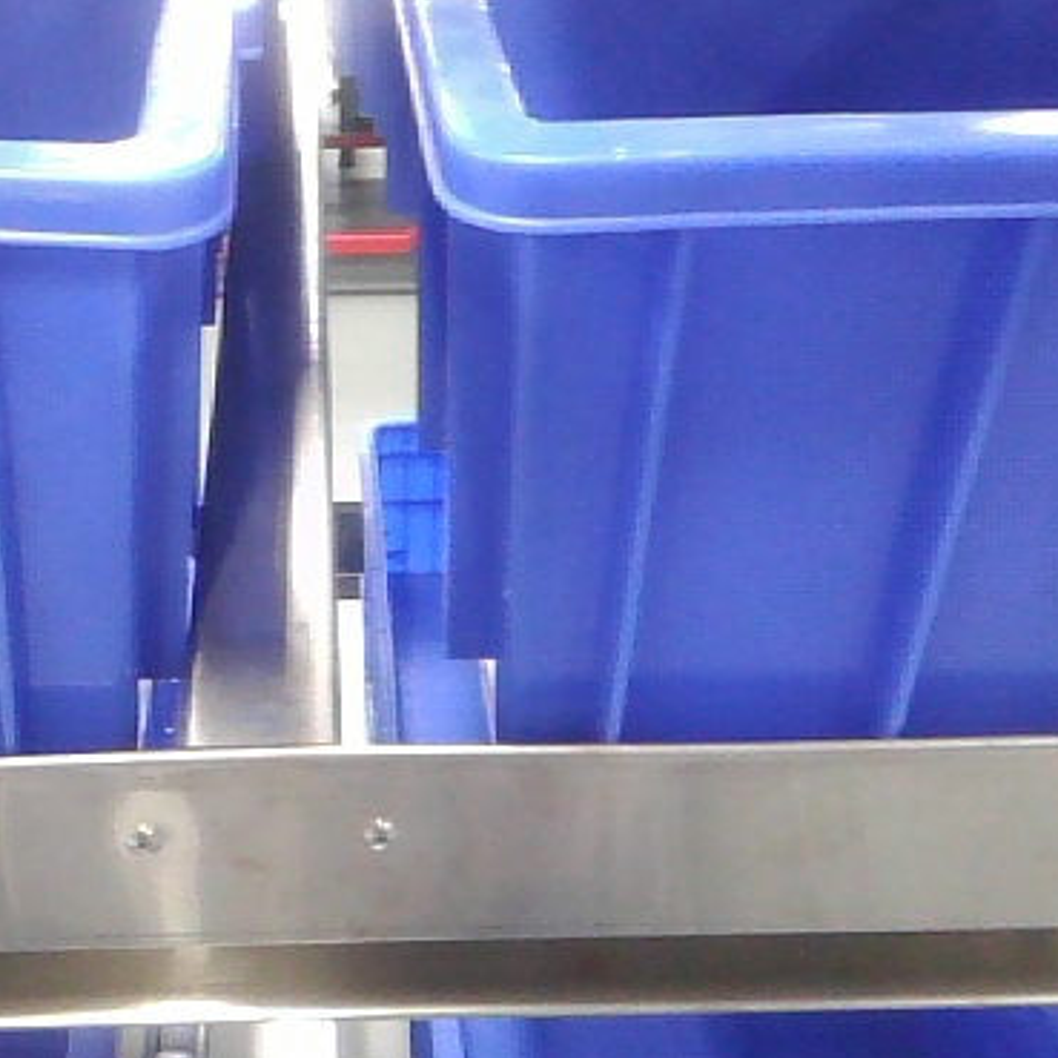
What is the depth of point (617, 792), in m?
0.337
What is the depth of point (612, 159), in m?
0.250
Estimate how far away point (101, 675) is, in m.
0.334
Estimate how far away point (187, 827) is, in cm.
34.2
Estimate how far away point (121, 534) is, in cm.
31.4
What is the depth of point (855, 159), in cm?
25.1
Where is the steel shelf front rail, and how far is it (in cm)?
(216, 890), 35.5 cm
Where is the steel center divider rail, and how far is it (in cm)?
(265, 669), 35.8 cm
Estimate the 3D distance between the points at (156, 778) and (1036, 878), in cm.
22.3
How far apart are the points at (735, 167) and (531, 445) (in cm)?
7.5
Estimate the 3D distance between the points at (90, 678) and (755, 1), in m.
0.528
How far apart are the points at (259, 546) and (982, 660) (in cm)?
19.0
